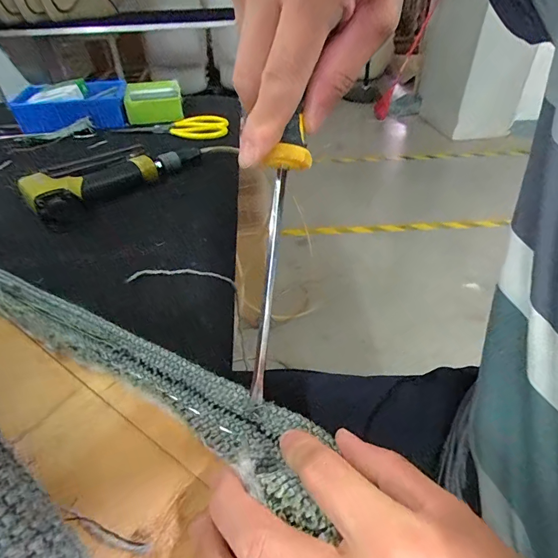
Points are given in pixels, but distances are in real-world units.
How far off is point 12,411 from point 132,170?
0.382 metres

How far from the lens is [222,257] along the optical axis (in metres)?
0.689

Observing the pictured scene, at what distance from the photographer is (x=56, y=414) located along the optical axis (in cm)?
23.3

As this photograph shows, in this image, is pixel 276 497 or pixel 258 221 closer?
pixel 276 497

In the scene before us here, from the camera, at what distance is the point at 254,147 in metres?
0.197

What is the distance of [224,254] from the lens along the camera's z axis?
2.251 ft

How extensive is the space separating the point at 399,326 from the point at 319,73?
1.362 m

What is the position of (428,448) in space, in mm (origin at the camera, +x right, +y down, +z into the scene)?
(162, 183, 409)

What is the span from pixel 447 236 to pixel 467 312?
0.423m

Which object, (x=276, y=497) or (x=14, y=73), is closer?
(x=276, y=497)

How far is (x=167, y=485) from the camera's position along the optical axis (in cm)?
20.3

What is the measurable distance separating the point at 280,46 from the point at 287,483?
0.202m

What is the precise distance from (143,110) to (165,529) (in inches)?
29.96

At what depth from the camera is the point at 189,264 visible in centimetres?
66.0

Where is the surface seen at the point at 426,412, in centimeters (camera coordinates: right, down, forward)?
(17.3, 15.7, 44.3)

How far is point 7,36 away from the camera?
1.921 meters

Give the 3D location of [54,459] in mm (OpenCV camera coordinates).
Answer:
(-128, 102, 215)

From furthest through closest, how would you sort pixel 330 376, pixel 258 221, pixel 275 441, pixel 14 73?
pixel 14 73 → pixel 258 221 → pixel 330 376 → pixel 275 441

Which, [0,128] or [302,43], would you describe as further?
[0,128]

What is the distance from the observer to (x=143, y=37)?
2.102 m

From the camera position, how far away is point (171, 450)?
0.716ft

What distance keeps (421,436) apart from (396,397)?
58mm

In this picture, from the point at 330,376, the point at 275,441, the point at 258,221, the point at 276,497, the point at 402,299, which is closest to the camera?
the point at 276,497
